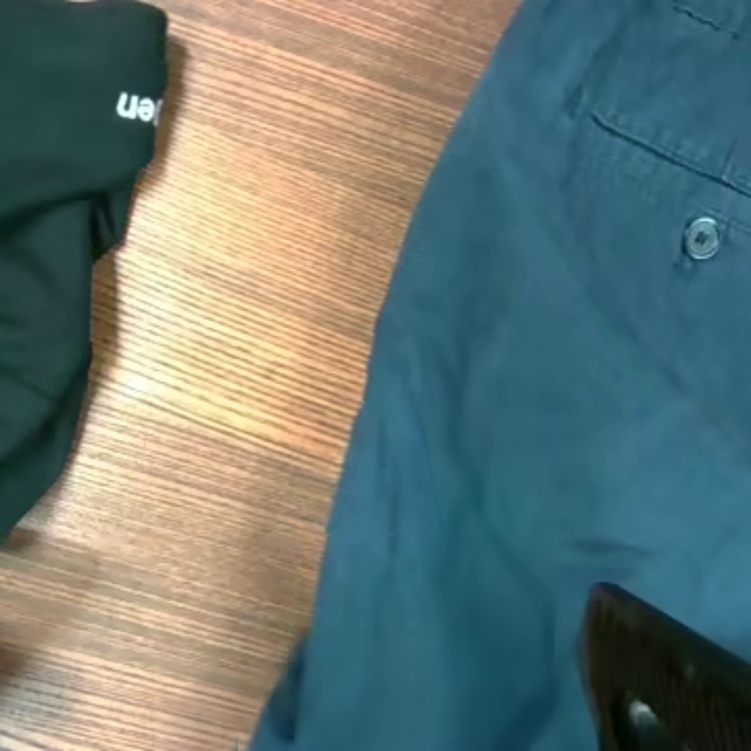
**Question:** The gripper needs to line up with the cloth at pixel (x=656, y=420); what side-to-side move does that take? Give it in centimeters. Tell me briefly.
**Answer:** Best guess: 14.0 centimeters right.

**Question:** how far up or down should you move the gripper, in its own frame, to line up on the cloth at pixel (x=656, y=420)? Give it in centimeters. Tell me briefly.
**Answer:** Shift 5.5 centimeters down.

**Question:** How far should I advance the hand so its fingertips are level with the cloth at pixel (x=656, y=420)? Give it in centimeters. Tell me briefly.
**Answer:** 15.2 centimeters along the approach axis.

